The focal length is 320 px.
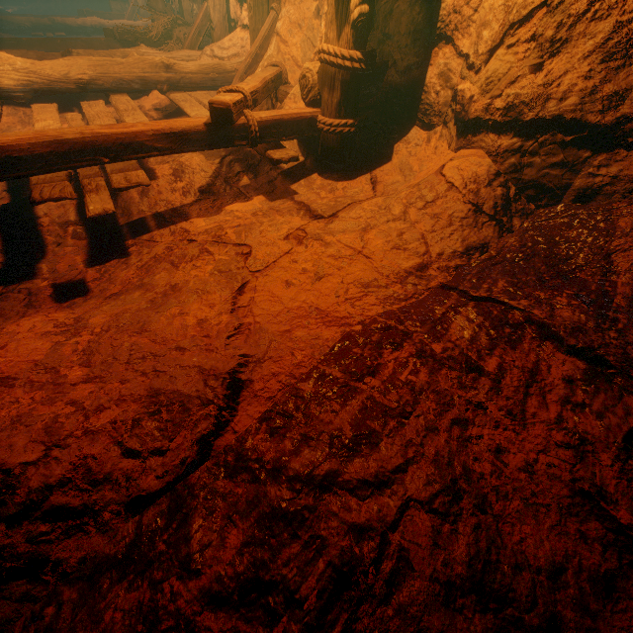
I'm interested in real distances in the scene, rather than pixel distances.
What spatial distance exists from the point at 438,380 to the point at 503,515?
20.8 inches

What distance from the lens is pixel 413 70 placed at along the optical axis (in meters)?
2.91

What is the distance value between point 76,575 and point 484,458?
1456 millimetres

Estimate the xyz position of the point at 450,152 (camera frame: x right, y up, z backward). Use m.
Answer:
(1.10, 1.34, -2.59)

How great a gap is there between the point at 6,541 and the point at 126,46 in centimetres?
878

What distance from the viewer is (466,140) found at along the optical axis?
242 centimetres

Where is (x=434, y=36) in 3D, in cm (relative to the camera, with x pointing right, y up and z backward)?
(99, 234, -264)

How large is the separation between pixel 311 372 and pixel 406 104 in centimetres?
298

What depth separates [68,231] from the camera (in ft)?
9.92

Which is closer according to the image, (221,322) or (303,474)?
(303,474)

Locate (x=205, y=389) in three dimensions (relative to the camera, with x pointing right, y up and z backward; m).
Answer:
(-0.48, -0.31, -1.37)

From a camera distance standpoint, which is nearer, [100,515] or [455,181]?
[100,515]

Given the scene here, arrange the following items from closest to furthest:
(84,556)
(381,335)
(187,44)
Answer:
(84,556), (381,335), (187,44)

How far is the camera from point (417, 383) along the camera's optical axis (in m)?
1.40

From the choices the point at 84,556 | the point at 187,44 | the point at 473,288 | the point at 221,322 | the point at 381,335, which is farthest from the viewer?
the point at 187,44

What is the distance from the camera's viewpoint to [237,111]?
2.57 meters

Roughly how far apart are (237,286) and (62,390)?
107 centimetres

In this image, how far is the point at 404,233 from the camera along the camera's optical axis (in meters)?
2.36

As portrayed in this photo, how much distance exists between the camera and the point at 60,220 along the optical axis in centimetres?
306

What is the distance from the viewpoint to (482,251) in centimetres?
225

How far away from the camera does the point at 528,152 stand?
7.20 ft

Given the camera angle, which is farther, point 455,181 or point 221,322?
point 455,181

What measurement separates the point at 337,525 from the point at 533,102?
266 centimetres
